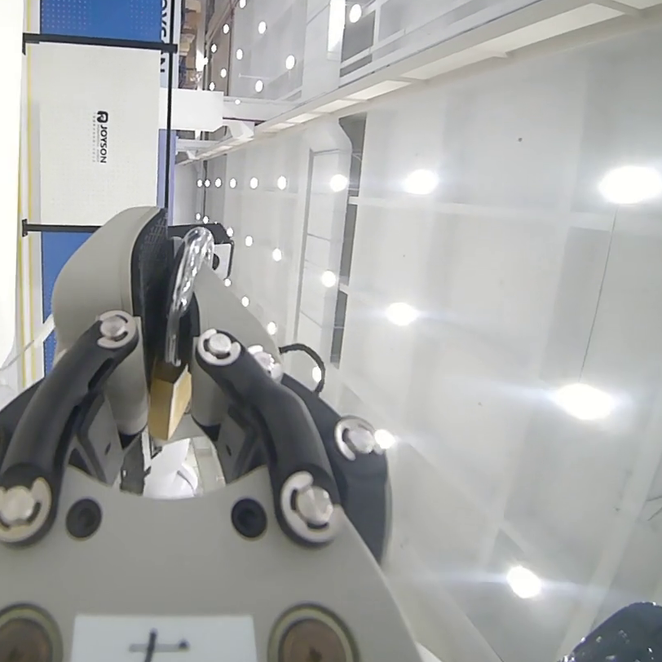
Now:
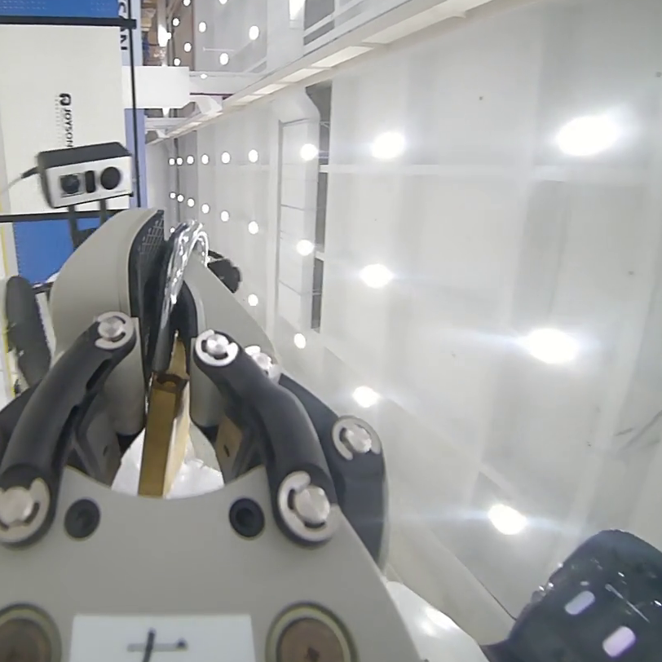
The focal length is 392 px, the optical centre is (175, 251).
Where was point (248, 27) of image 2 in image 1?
[284, 56]
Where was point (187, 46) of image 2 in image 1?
[223, 72]
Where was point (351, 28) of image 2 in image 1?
[389, 62]
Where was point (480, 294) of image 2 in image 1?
[511, 341]
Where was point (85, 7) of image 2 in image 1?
[128, 30]
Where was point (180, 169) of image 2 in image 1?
[207, 191]
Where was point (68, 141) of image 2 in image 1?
[102, 157]
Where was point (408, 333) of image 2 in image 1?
[433, 376]
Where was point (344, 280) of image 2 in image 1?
[368, 316]
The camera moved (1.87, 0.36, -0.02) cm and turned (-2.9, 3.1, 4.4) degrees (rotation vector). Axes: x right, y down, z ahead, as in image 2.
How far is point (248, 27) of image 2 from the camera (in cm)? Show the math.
Same point in image 1: (284, 56)
Lens distortion: small
Without the rotation = (284, 56) rotated by (2.9, -3.1, -4.4) degrees = (248, 26)
Shift in y = 26 - 27 = -1 px, too small to triangulate
Depth ≈ 553.3 cm
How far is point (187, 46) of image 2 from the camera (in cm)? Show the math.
Same point in image 1: (223, 72)
Lens distortion: small
Without the rotation = (223, 72) rotated by (2.9, -3.1, -4.4) degrees = (188, 46)
Shift in x = 188 - 187 = 1 px, too small to triangulate
Depth ≈ 653.6 cm
